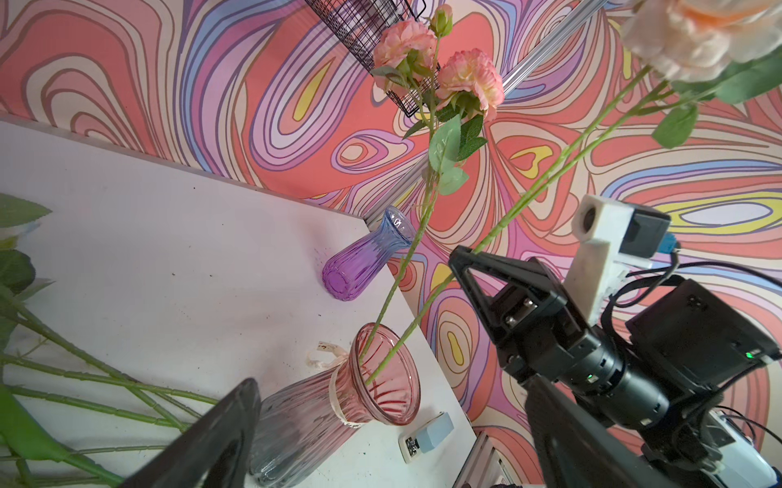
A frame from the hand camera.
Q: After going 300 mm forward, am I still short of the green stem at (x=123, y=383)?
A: no
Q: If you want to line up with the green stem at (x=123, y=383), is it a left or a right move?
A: left
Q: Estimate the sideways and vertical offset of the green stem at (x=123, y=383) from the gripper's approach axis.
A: left: 285 mm; down: 171 mm
